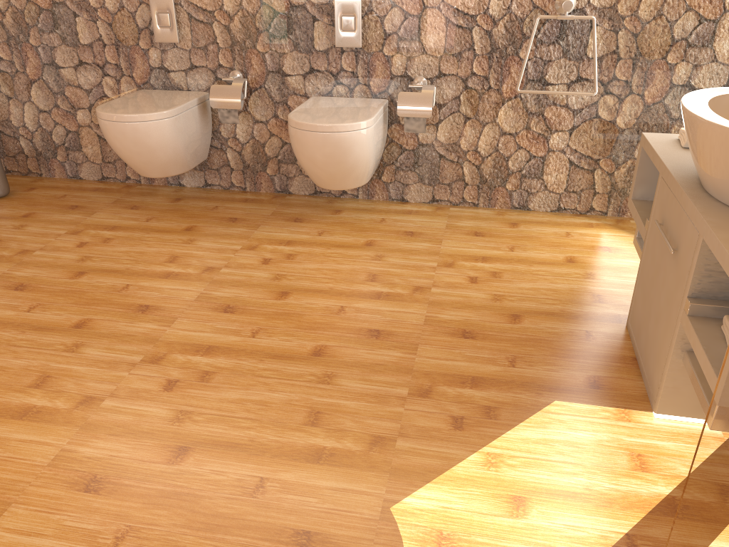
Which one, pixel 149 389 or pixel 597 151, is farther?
pixel 597 151

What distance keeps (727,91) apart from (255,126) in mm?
2059

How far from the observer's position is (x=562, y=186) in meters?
2.93

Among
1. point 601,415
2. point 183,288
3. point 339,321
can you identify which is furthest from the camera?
point 183,288

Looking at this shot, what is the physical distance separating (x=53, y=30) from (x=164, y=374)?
2.12m

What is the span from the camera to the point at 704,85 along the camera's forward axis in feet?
8.60

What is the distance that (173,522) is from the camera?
1.40m

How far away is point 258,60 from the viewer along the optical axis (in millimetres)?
2948

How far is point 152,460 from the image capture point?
157 centimetres

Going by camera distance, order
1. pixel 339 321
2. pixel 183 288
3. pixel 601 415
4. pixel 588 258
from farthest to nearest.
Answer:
pixel 588 258
pixel 183 288
pixel 339 321
pixel 601 415

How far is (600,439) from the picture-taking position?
1632 mm

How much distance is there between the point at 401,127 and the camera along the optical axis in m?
2.96

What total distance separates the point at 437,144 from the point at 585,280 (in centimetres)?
98

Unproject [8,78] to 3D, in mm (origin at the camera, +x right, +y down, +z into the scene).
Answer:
(-1832, -1003, 3252)

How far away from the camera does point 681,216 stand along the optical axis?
1.63m

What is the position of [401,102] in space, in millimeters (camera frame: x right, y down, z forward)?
(160, -745, 2760)

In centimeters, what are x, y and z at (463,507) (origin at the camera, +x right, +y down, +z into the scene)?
(22, 53, 144)

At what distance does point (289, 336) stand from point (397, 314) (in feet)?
1.27

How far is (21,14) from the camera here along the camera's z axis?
3082 millimetres

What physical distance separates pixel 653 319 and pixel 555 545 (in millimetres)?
762

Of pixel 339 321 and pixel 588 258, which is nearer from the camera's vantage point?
pixel 339 321

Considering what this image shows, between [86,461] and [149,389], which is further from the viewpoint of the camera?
[149,389]

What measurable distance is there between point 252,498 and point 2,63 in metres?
2.85
